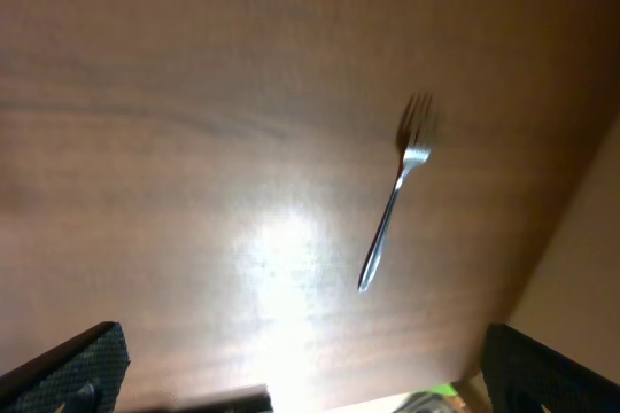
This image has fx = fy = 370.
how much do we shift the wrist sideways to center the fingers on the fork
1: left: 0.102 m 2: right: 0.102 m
2
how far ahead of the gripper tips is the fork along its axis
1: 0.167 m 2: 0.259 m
2
